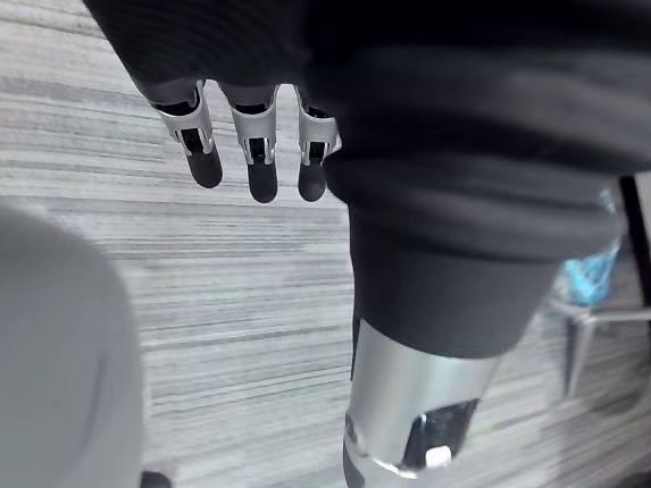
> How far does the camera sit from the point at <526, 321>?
7.7 cm
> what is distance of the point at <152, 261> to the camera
52.8 cm
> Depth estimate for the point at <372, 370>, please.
8.8 cm
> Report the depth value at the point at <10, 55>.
48.6 cm
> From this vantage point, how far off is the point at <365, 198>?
6.5 cm
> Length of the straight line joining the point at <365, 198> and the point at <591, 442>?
126.9 cm
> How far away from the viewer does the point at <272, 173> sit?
17.8 cm
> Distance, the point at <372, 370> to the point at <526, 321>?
3.8 cm
